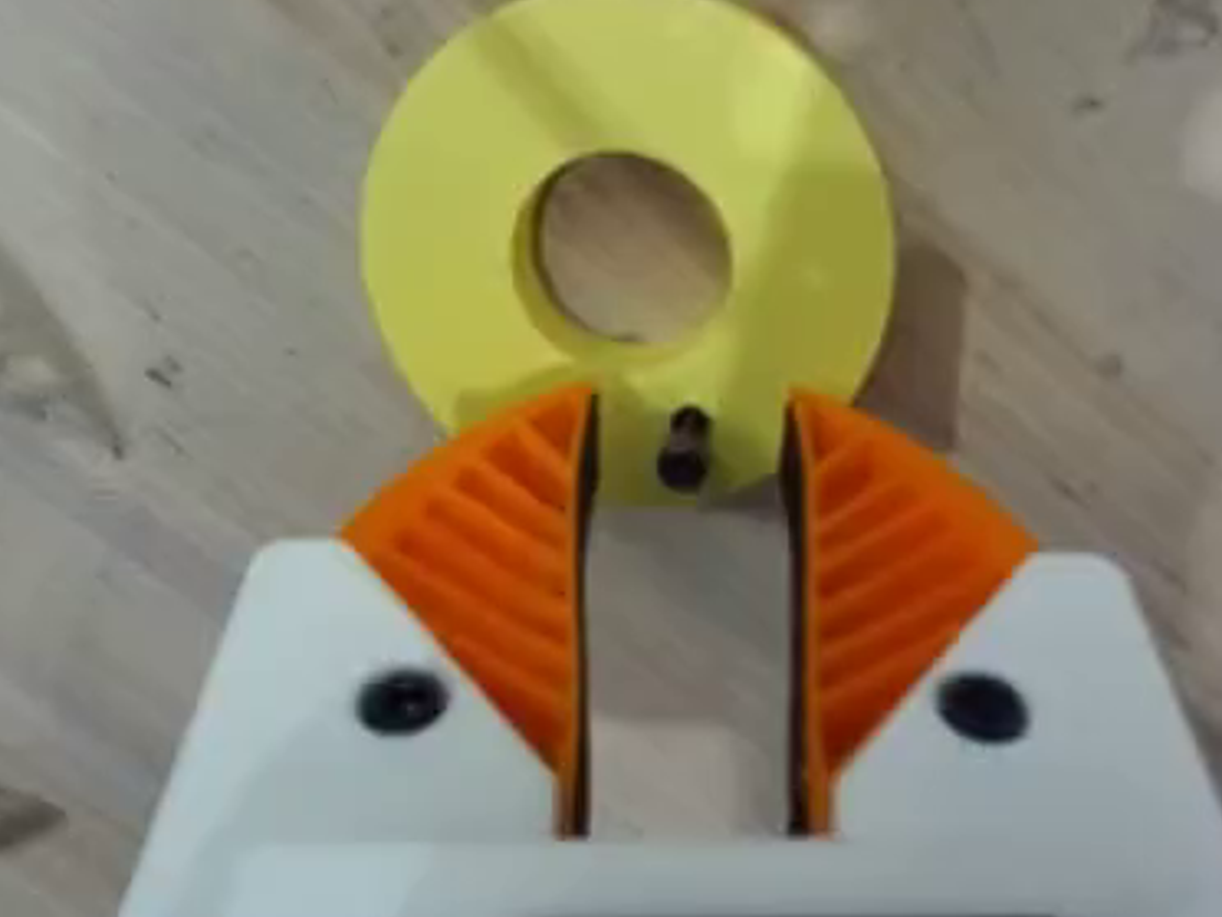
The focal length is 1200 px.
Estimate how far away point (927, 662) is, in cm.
14.8
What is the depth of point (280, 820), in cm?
12.5
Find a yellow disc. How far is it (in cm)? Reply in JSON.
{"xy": [602, 67], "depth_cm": 19.4}
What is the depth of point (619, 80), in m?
0.19
